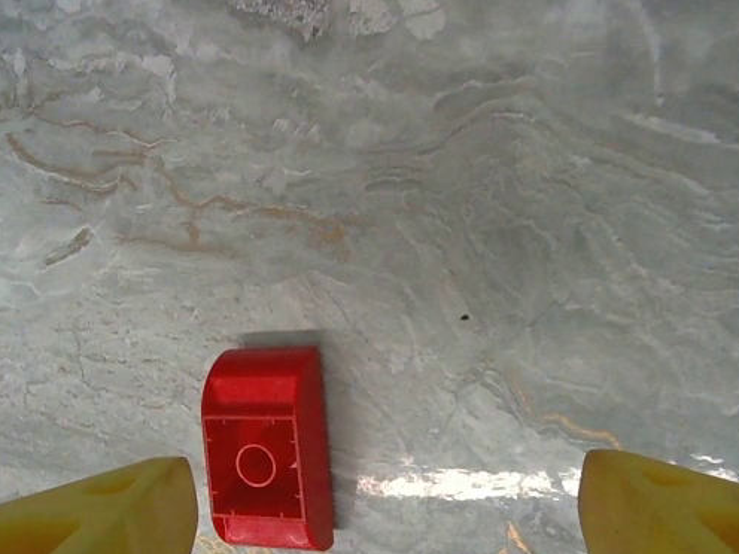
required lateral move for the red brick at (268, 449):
Left
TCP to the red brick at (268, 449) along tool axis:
6.2 cm
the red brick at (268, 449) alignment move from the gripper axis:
3.4 cm to the left, then 5.0 cm down
